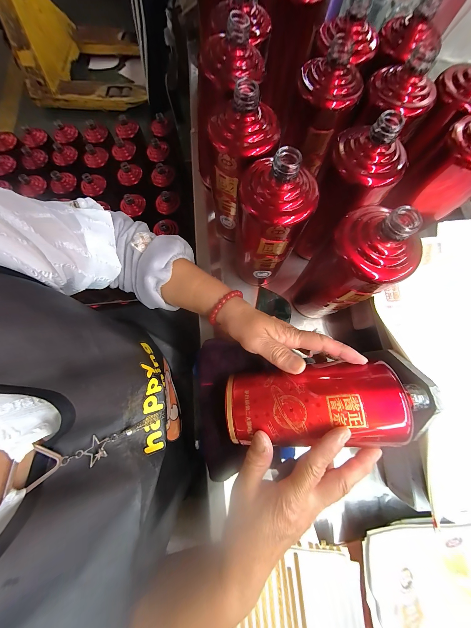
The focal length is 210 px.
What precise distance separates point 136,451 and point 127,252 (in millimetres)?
226

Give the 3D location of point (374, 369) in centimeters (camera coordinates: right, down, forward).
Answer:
(14.1, 5.6, 21.2)

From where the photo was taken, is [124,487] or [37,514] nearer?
[37,514]

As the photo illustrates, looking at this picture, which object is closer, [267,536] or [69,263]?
[267,536]

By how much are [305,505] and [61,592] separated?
172 mm

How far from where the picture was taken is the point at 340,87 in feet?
0.82

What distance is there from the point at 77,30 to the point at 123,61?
0.31 metres

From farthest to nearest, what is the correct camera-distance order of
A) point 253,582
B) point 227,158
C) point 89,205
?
point 89,205 → point 227,158 → point 253,582

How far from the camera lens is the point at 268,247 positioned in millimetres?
237

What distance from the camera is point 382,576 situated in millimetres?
247

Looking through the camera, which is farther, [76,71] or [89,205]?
[76,71]

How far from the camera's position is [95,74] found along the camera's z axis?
5.007 ft

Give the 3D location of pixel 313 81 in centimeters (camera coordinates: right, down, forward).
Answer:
(9.5, -28.3, 25.4)

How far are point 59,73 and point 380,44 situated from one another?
2.38 m

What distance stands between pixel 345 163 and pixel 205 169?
9.98 inches

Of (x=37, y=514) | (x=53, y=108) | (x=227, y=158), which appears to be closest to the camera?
(x=37, y=514)

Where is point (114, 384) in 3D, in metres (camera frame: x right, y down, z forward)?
(-0.105, 0.061, 0.181)

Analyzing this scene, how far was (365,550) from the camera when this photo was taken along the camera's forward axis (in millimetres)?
253

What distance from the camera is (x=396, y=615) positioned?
238mm

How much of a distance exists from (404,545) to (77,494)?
38.4cm

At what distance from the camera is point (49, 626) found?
12.1 centimetres

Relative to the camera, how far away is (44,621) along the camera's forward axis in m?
0.12

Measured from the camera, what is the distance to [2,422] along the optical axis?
0.421 ft
